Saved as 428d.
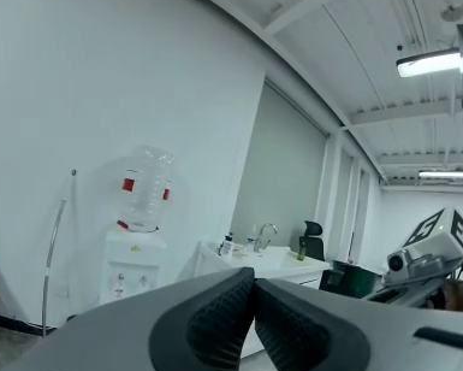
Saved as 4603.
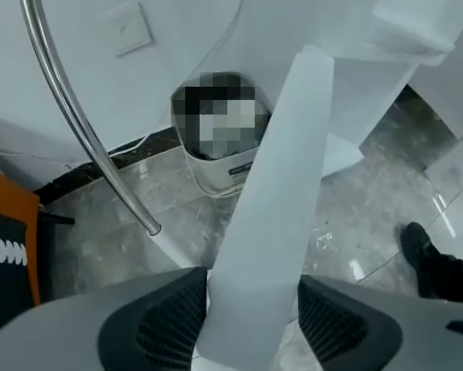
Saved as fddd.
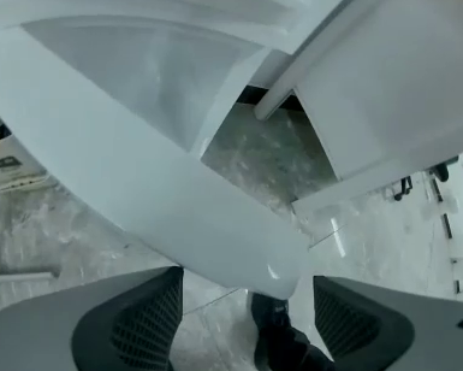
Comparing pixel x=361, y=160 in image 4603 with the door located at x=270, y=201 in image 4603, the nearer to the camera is the door located at x=270, y=201 in image 4603.
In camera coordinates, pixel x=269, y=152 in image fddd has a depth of 0.7 metres.
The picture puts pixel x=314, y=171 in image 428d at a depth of 2.5 metres.
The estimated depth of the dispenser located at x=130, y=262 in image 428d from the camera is 0.8 metres.
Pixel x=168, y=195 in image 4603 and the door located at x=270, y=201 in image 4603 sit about 0.5 metres from each other.
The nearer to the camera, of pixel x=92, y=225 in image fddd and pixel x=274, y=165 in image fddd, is pixel x=92, y=225 in image fddd.
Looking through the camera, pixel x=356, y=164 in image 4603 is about 0.5 metres away.
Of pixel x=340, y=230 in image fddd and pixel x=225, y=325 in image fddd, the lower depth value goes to pixel x=225, y=325 in image fddd.
